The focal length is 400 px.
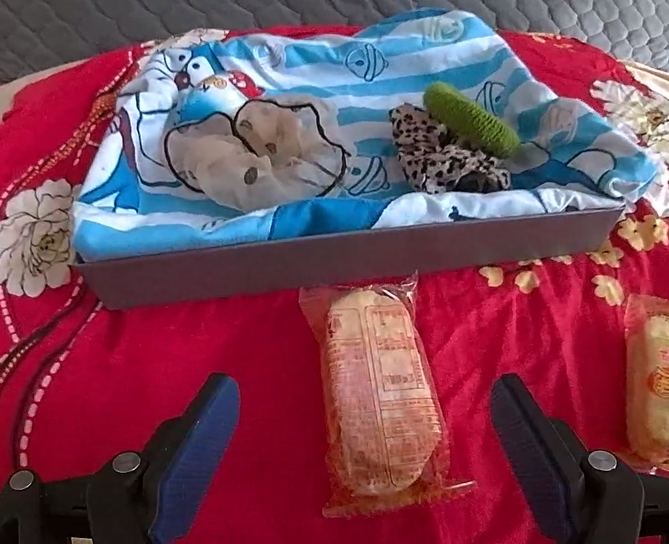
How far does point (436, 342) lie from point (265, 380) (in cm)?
7.9

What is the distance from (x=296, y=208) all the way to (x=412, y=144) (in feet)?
0.330

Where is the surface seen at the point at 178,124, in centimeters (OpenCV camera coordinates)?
(-10.0, -9.2, 23.0)

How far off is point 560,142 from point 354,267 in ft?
0.523

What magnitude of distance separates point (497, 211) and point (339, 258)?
0.080 meters

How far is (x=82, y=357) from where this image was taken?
0.582 ft

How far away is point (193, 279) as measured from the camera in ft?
0.608

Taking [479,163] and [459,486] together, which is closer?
[459,486]

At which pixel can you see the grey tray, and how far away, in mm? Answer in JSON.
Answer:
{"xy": [348, 259], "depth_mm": 190}

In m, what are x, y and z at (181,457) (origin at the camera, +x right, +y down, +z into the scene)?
(-0.034, 0.040, 0.078)

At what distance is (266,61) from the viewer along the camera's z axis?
12.26 inches

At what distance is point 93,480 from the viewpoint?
67 mm

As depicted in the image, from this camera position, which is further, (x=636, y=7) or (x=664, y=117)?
(x=636, y=7)

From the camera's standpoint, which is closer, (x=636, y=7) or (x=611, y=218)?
(x=611, y=218)

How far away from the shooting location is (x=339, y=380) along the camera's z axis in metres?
0.147

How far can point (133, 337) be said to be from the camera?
187mm

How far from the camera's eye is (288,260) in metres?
0.184

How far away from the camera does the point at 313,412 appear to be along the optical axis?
0.163 m
